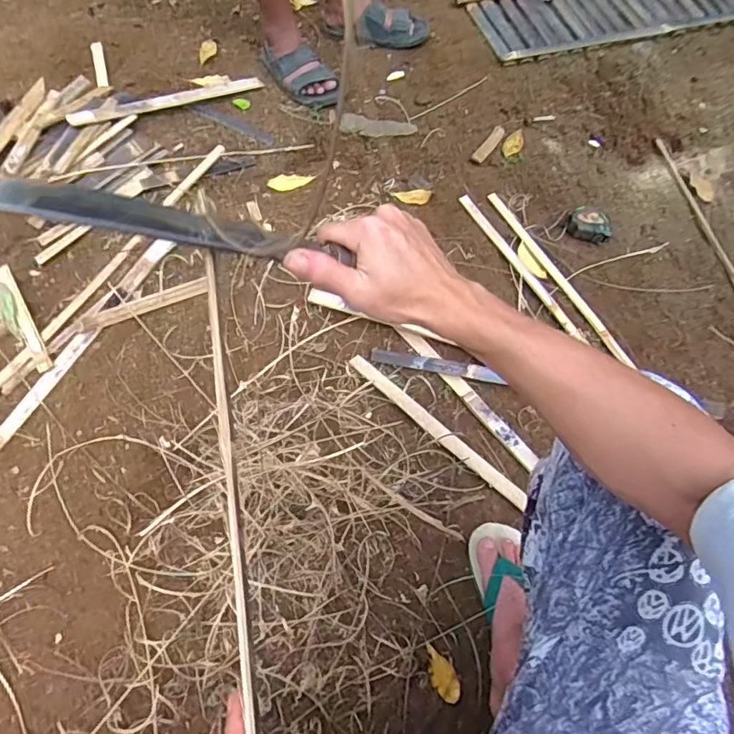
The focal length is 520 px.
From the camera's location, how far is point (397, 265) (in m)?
0.39

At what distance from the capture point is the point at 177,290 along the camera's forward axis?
96.3 centimetres

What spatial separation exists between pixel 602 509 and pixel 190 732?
2.038ft

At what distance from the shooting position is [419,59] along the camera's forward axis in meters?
1.43

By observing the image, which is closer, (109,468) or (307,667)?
(307,667)

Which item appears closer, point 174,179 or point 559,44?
point 174,179

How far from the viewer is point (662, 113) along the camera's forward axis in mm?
1334

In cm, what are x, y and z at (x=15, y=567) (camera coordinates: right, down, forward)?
(-53.3, 30.4, 78.8)

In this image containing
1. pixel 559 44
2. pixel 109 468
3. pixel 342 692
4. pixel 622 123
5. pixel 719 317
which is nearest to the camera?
pixel 342 692

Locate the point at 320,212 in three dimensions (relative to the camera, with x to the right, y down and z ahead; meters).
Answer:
(-0.100, -0.336, 1.128)

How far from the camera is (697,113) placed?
4.383ft

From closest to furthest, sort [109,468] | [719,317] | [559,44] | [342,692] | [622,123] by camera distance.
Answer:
[342,692], [109,468], [719,317], [622,123], [559,44]

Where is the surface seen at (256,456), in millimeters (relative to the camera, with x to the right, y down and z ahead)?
(-180, 145, 847)

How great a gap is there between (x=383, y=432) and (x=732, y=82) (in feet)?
4.82

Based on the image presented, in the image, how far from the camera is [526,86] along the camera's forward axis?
4.486 ft

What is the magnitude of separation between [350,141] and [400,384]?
2.163ft

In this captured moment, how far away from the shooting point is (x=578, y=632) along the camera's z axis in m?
0.45

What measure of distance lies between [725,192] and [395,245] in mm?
1177

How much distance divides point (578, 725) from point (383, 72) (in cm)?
144.1

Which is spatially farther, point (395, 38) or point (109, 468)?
point (395, 38)

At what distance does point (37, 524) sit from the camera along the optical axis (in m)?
0.82

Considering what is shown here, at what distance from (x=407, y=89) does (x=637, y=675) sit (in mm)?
1350

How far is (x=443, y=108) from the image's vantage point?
4.296ft
